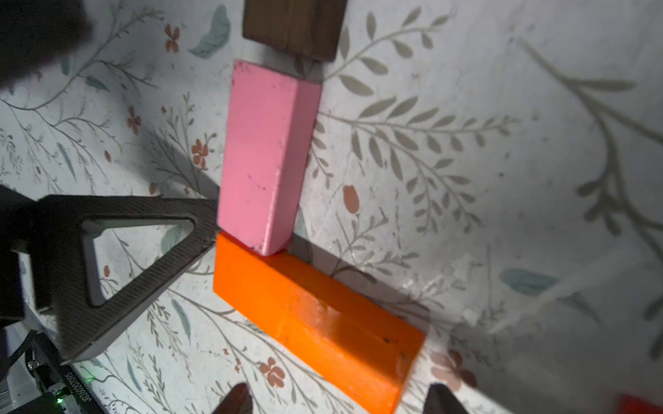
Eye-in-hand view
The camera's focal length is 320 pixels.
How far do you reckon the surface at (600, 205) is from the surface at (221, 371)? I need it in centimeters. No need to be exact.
18 centimeters

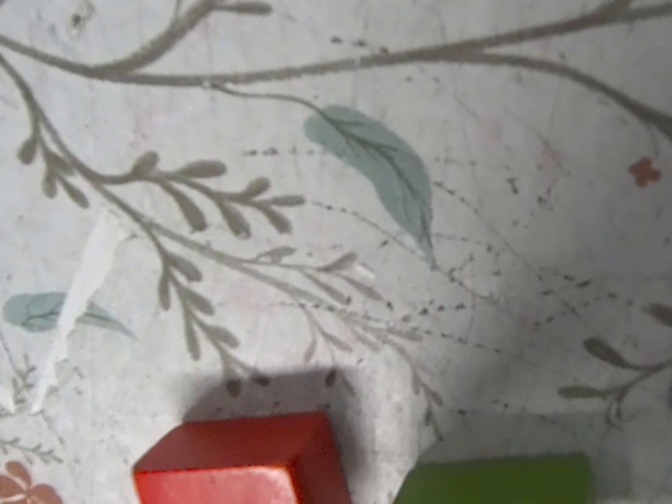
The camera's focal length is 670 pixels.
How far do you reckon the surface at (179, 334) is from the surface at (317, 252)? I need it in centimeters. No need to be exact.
3 centimeters

